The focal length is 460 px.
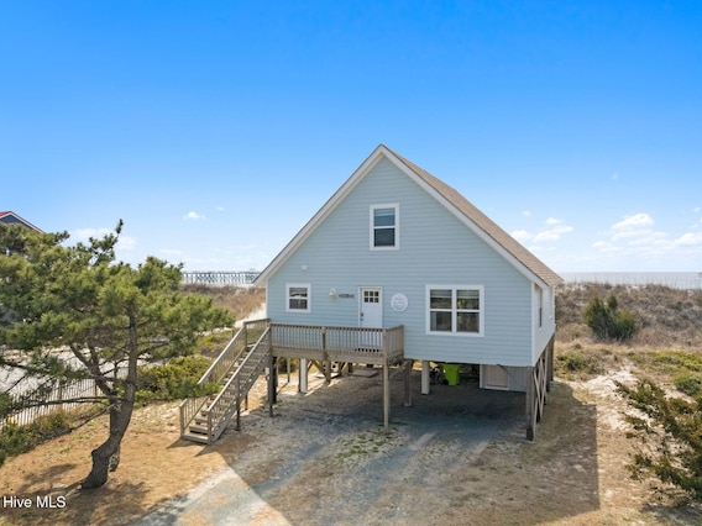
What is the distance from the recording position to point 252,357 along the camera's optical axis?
15997mm

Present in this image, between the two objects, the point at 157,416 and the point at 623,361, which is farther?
the point at 623,361

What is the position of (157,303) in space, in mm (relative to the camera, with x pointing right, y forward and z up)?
(-4220, 10032, -878)

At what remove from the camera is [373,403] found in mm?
18098

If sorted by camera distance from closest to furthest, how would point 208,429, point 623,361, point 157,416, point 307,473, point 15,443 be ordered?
point 15,443 → point 307,473 → point 208,429 → point 157,416 → point 623,361

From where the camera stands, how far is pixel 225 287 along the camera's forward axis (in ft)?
188

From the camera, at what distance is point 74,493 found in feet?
35.1

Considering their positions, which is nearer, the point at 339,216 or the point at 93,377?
the point at 93,377

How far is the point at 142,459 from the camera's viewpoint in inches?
495

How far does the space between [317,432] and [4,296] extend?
9238mm

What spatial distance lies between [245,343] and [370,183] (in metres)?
7.23

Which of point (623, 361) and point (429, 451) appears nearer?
point (429, 451)

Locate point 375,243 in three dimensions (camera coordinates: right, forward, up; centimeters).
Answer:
(84, 1610, 67)

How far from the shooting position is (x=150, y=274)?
11.0 metres

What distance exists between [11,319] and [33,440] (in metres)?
3.08

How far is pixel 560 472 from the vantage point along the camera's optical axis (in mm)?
11622

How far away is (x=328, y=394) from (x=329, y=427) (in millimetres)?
4321

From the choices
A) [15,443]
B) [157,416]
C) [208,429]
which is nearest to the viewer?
[15,443]

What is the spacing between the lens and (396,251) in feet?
51.7

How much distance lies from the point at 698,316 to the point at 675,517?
3948 centimetres

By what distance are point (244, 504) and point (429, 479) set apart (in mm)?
4355

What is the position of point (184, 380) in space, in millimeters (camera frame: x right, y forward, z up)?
(-4019, 11118, -2855)

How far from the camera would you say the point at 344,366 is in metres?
23.0
